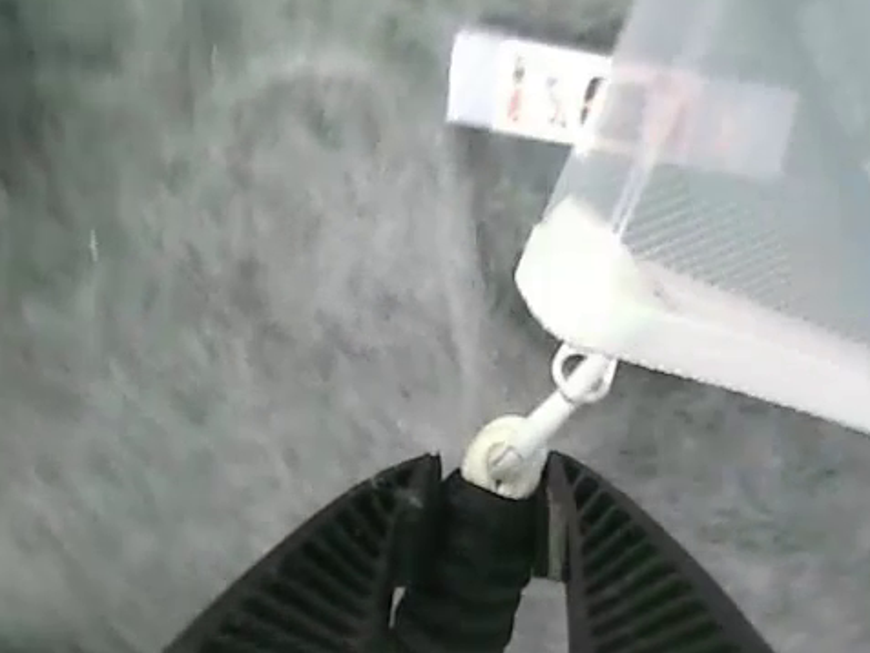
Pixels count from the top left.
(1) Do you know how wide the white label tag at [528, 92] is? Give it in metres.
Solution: 0.017 metres
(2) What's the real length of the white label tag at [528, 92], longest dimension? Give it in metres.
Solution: 0.066 metres
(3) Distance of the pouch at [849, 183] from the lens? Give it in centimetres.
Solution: 16.1 centimetres
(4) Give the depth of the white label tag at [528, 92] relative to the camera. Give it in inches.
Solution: 6.1 inches
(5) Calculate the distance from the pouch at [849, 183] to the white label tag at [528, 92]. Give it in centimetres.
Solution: 6.5 centimetres
